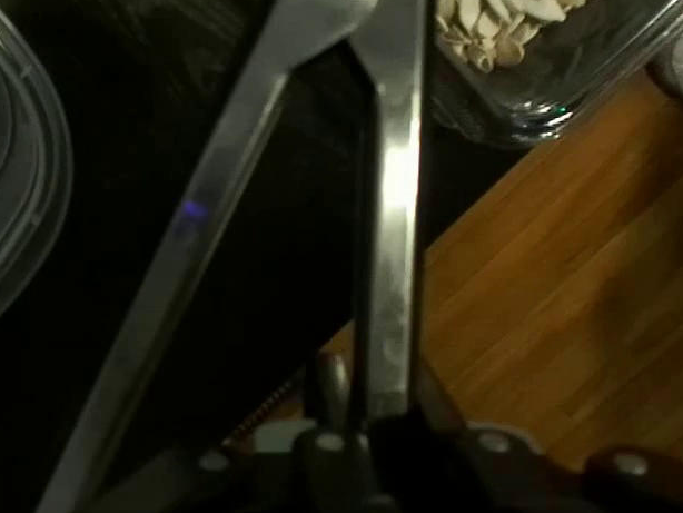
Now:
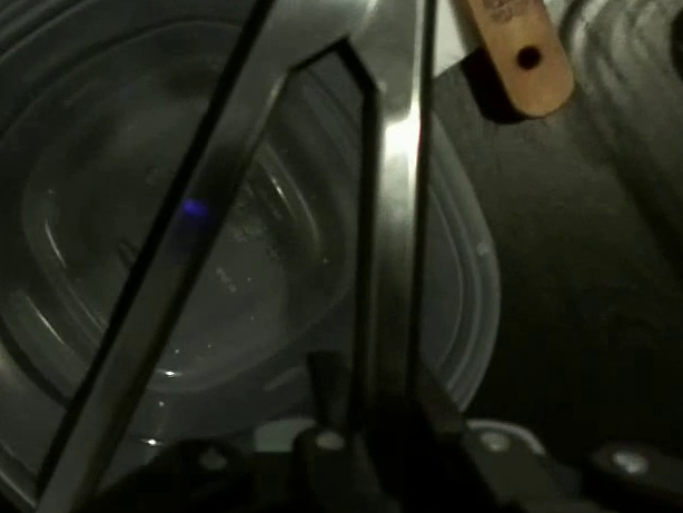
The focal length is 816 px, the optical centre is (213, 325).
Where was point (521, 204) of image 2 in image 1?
[123, 13]
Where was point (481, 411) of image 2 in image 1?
[141, 206]
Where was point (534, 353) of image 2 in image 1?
[173, 146]
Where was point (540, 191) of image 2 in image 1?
out of view
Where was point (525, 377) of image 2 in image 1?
[171, 169]
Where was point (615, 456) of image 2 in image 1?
on the gripper
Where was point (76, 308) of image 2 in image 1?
out of view
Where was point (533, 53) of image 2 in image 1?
out of view
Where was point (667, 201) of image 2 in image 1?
out of view
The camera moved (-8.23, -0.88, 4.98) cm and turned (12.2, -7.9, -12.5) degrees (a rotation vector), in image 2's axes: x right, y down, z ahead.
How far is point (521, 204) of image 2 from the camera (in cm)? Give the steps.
Same point in image 1: (123, 13)
Lens distortion: small
Without the rotation = (123, 13) rotated by (-12.2, 7.9, 12.5) degrees = (285, 200)
Parallax in x = 285 − 521 = -236 px
Pixels from centre = 285 − 213 = 72 px
Depth = (focal length × move right − pixels from centre × move ahead) / parallax = (816 × (-8.23) − 72 × 4.98) / (-236) = (-6715.68 − 358.56) / (-236) = -7074.24 / (-236) = 30.0 cm
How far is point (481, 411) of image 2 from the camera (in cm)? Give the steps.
Same point in image 1: (141, 206)
Lens distortion: small
Without the rotation = (141, 206) rotated by (-12.2, 7.9, 12.5) degrees = (262, 379)
Parallax in x = 262 − 481 = -219 px
Pixels from centre = 262 − 213 = 49 px
Depth = (focal length × move right − pixels from centre × move ahead) / parallax = (816 × (-8.23) − 49 × 4.98) / (-219) = (-6715.68 − 244.02) / (-219) = -6959.7 / (-219) = 31.8 cm
